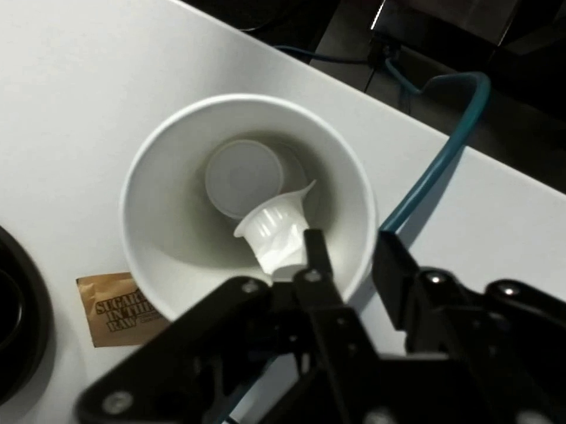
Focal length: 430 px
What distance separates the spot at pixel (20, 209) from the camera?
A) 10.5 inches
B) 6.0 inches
A)
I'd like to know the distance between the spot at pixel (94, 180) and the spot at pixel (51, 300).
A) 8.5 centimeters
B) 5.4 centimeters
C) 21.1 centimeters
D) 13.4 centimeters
A)
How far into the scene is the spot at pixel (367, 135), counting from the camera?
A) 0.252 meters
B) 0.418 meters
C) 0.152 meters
A)
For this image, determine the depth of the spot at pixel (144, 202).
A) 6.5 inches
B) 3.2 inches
A)
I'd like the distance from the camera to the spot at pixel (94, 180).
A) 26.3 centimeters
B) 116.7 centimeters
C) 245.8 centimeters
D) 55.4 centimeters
A)
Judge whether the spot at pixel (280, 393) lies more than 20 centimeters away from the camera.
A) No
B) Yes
B)
